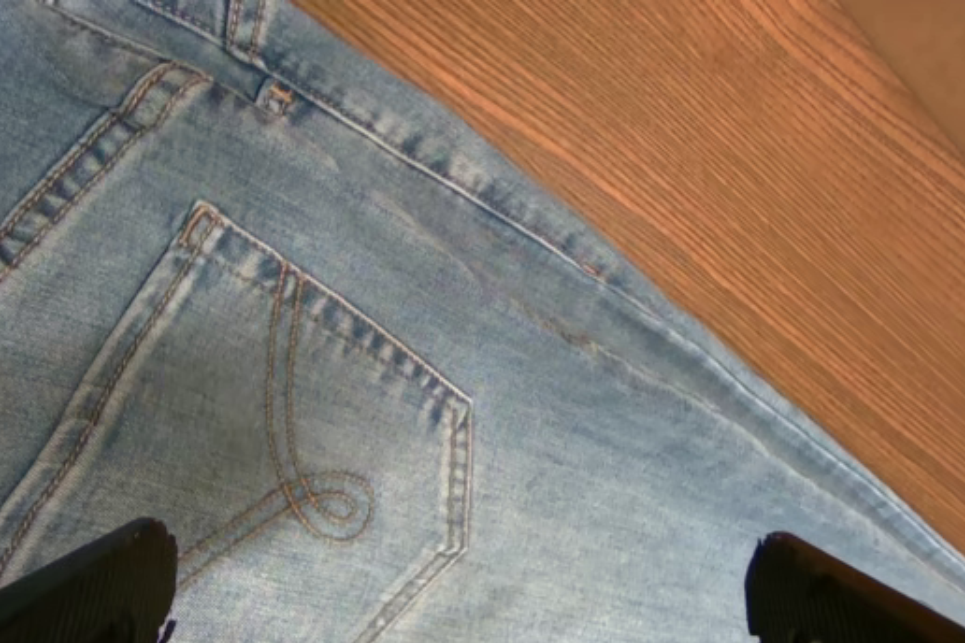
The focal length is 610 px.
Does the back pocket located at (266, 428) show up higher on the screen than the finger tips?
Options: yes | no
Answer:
yes
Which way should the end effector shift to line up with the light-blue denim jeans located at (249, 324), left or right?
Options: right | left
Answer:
left
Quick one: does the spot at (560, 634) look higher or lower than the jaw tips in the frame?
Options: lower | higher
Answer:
lower
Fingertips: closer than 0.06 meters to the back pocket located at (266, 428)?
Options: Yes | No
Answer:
No
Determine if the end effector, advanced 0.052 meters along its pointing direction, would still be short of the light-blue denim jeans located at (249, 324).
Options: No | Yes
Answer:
Yes
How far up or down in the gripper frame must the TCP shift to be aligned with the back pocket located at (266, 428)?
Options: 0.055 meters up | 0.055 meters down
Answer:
0.055 meters down
